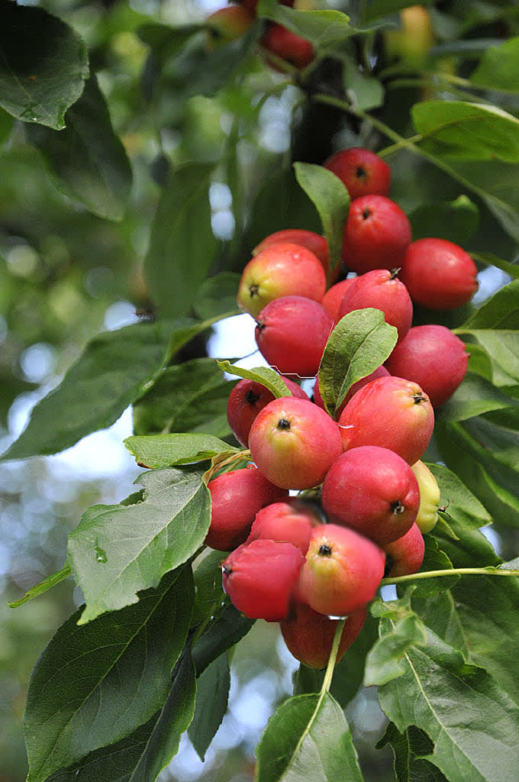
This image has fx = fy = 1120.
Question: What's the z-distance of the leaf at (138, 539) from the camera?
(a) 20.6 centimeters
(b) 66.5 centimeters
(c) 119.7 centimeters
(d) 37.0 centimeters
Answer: d

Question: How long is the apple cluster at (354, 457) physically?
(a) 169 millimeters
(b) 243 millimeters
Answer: a

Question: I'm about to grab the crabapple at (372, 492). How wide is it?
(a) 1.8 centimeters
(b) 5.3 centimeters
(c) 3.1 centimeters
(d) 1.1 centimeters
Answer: c

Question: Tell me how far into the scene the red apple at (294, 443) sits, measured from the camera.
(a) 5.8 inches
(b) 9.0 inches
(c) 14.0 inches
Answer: c

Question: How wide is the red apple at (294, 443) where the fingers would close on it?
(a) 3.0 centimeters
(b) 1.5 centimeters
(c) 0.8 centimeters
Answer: a

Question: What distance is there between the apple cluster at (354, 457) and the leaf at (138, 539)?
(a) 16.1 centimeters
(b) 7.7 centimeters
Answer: b

